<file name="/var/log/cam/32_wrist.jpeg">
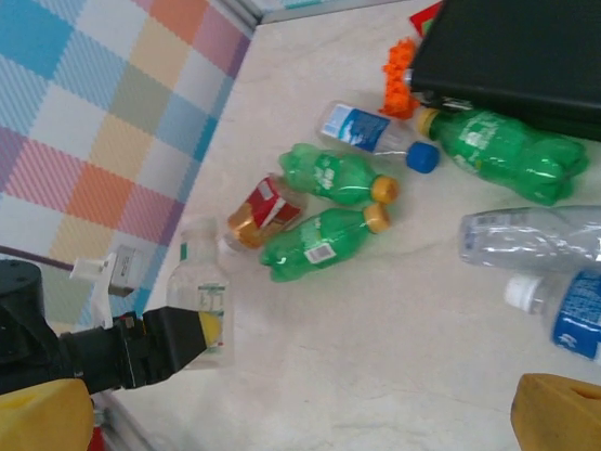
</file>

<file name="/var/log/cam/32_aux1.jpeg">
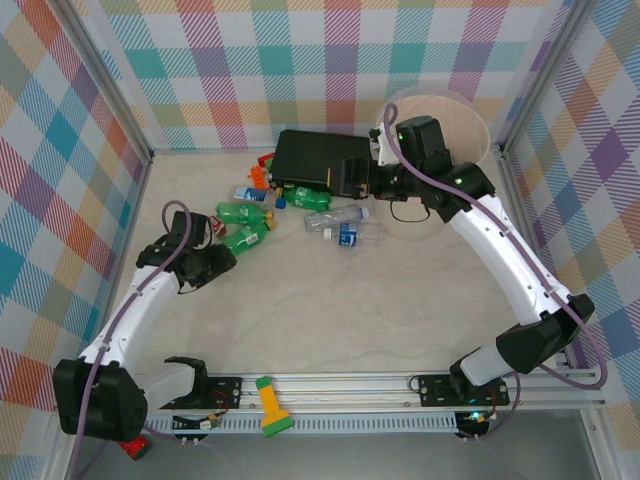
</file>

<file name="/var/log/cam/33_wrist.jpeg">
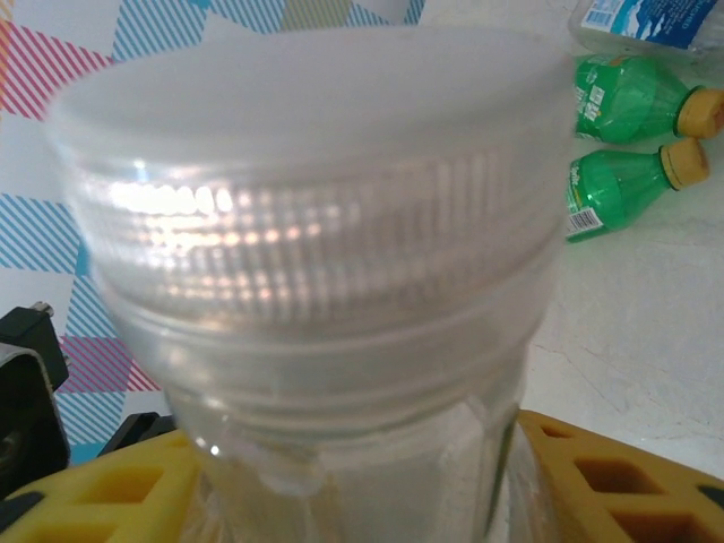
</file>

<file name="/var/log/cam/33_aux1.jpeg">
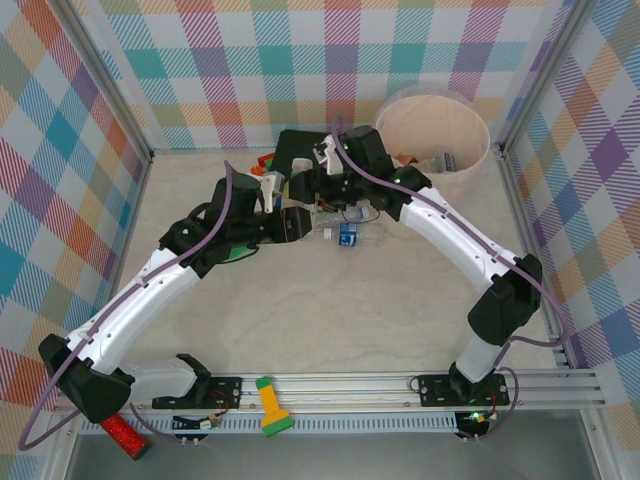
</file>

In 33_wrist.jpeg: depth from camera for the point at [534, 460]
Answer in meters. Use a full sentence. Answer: The range from the camera to the point at [534, 460] is 0.072 metres.
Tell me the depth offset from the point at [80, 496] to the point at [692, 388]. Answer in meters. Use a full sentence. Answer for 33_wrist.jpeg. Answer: Seen from the camera, the point at [692, 388] lies further off than the point at [80, 496] by about 0.234 metres.
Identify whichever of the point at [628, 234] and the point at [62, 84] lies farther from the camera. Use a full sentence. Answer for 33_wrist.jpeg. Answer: As for the point at [628, 234] and the point at [62, 84], the farther away is the point at [62, 84].
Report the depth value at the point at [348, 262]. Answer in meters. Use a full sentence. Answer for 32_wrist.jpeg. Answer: The point at [348, 262] lies at roughly 0.505 metres from the camera.
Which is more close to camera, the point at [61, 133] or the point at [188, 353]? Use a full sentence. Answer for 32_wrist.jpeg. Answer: Between the point at [61, 133] and the point at [188, 353], the one closer to the camera is the point at [188, 353].
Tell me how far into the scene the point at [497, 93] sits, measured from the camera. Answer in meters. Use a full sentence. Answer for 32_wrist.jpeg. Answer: The photo places the point at [497, 93] at a depth of 0.390 metres.
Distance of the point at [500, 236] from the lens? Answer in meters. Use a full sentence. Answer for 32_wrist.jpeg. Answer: The point at [500, 236] is at a depth of 0.360 metres.
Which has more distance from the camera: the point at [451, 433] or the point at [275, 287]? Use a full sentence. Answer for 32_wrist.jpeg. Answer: Of the point at [275, 287] and the point at [451, 433], the camera is farther from the point at [275, 287].
